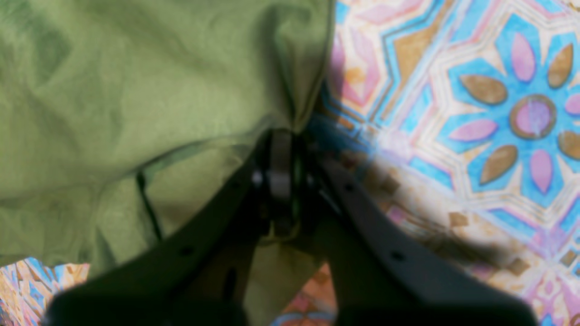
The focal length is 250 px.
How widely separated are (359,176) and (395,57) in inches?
2.20

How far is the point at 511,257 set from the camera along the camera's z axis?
0.11m

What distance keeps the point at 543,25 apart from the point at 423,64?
0.04 m

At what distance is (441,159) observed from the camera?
110 mm

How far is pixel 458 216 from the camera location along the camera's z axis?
114 mm

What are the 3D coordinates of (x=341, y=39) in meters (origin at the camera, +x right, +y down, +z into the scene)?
(0.023, -0.056, 0.111)

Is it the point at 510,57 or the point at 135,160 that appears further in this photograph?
the point at 135,160

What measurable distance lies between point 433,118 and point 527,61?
0.123ft

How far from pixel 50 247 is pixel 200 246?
20.4cm

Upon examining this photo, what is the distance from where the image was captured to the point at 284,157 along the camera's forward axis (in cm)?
8.6

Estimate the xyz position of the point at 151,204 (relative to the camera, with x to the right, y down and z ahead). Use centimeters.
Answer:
(-8.3, 2.4, 14.8)

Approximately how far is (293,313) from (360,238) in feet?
0.39

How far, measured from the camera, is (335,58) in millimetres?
112

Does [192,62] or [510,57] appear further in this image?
[192,62]

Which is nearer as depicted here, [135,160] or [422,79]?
[422,79]

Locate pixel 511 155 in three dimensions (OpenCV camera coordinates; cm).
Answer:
(9.2, -0.3, 10.3)

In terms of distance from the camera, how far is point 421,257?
5.8cm

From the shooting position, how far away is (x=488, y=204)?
10.9 cm

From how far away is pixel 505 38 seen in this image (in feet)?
0.31

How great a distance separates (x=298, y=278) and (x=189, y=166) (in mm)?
84

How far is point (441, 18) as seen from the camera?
99 mm
